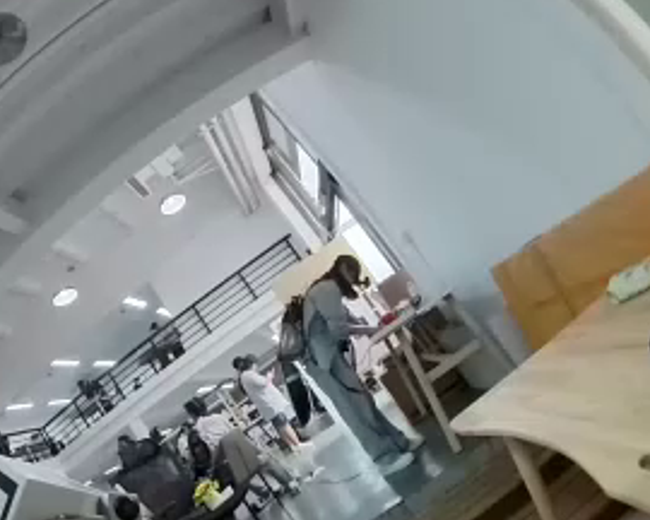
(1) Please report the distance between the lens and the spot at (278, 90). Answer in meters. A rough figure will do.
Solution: roughly 3.24 m
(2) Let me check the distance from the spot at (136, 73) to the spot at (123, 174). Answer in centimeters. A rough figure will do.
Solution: roughly 56 cm
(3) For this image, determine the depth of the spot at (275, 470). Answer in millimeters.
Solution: roughly 2780 mm
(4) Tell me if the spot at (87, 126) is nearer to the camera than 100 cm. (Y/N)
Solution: N
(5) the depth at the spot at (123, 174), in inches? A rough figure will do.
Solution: roughly 77 in
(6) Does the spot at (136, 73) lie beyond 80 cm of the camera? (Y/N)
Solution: Y
